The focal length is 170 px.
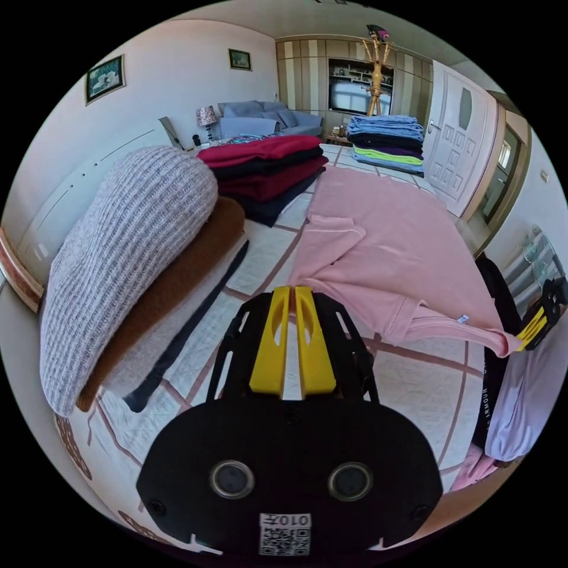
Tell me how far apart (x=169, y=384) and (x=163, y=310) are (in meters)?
0.17

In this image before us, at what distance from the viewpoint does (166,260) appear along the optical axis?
202 mm

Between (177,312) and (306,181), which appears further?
(306,181)

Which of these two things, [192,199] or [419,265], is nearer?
[192,199]

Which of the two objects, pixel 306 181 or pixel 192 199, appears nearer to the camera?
pixel 192 199

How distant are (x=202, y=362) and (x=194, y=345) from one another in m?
0.04

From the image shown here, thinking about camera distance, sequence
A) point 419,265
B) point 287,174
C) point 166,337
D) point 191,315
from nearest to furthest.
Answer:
point 166,337 < point 191,315 < point 419,265 < point 287,174

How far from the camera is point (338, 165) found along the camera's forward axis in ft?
2.49

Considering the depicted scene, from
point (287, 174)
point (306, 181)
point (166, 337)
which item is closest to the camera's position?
point (166, 337)

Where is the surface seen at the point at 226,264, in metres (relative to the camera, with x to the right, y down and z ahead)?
(-0.127, -0.055, 0.347)

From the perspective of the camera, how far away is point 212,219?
0.919 ft

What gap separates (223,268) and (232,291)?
0.05 meters

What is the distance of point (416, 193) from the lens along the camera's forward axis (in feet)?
1.95

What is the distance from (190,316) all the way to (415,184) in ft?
3.95

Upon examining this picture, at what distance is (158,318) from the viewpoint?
0.687ft

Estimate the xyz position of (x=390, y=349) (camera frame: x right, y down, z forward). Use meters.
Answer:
(0.199, 0.112, 0.265)

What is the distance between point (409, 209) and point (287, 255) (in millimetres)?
552

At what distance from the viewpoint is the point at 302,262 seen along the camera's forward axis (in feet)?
1.22

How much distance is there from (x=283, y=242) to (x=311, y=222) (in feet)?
0.38

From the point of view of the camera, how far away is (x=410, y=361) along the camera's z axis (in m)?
0.25

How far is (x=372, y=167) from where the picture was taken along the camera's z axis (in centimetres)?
77.0

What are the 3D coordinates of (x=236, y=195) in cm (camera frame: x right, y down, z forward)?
(-15.8, -30.5, 47.5)

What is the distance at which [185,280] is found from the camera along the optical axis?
24.5cm
